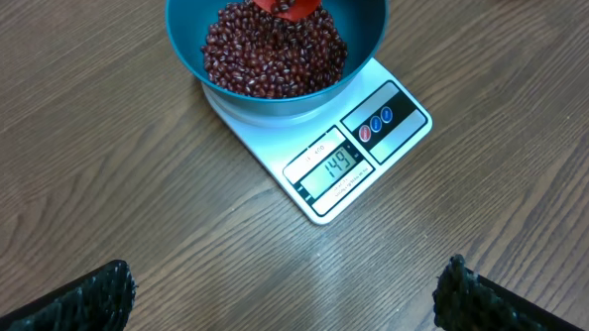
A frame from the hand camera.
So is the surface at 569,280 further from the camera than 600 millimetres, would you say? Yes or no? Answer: No.
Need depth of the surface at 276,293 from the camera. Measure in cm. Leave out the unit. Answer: 27.7
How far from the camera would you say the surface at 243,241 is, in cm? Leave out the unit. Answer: 28.9
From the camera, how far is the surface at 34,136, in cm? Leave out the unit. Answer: 32.1
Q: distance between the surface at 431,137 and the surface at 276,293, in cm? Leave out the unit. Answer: 21.0
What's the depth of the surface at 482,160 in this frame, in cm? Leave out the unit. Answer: 31.2
